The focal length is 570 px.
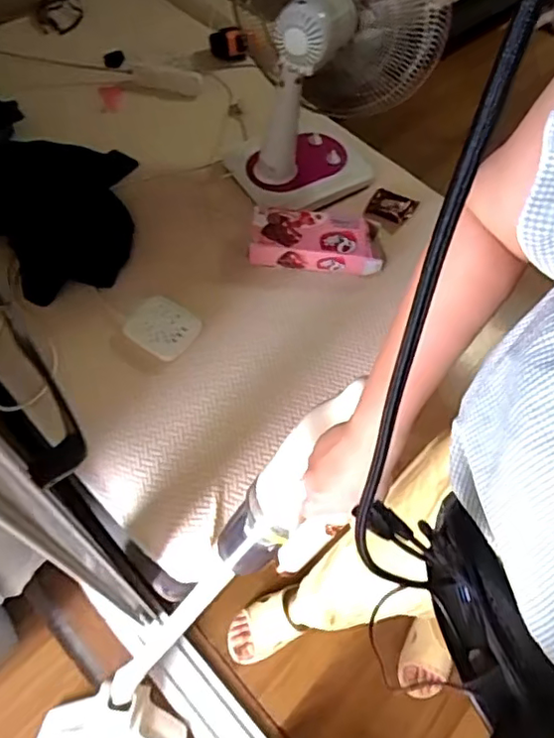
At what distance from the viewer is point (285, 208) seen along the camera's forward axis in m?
1.158

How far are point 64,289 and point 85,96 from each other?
564mm

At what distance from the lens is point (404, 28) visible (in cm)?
93.6

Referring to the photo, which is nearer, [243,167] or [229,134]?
[243,167]

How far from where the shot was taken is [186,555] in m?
0.949

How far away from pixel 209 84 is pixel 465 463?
1237mm

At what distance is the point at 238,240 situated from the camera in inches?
48.54

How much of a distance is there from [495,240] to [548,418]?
18.6 centimetres

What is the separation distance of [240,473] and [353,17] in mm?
822

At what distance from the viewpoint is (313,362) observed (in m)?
1.058

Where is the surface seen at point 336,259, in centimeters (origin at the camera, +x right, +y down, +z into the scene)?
(11.7, -22.1, 111.2)

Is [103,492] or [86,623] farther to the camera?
[86,623]

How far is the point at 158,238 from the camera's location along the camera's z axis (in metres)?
1.187

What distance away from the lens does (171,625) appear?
991mm

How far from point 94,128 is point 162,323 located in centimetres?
67.8

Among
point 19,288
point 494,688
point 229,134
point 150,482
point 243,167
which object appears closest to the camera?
point 494,688

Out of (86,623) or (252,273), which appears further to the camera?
(86,623)

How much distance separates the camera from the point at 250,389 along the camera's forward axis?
3.375ft

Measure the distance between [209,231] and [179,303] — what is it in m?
0.241

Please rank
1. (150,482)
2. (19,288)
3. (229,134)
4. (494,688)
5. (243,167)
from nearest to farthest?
(494,688) < (150,482) < (19,288) < (243,167) < (229,134)

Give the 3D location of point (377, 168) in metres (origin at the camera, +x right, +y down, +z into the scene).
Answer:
(0.227, -0.458, 1.237)

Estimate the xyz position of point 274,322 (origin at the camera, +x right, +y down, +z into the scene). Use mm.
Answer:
(-3, -92, 1079)

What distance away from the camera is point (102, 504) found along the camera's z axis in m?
0.985
